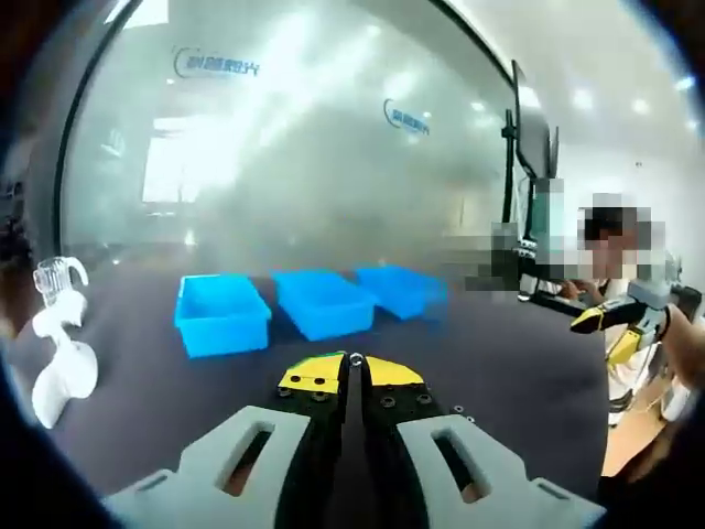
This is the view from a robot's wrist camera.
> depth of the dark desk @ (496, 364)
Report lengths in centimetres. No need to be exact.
26 centimetres
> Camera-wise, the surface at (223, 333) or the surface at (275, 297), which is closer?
the surface at (223, 333)
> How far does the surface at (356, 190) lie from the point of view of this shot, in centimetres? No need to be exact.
67 centimetres
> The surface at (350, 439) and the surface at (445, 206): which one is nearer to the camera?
the surface at (350, 439)
